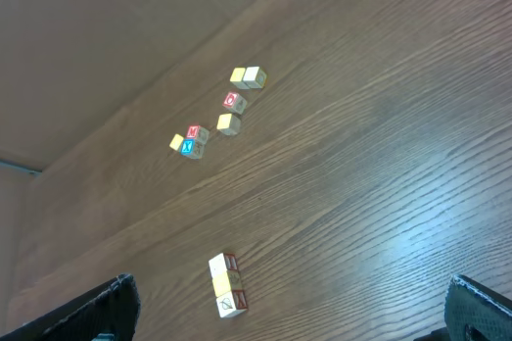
> What does the block near (232, 300) measure across (millimeters)? Roughly is fine. Format: JSON
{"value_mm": 41}
> How far from the camera would you say the block near (232, 300) is (millimeters)? Roughly is fine. Format: JSON
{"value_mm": 465}
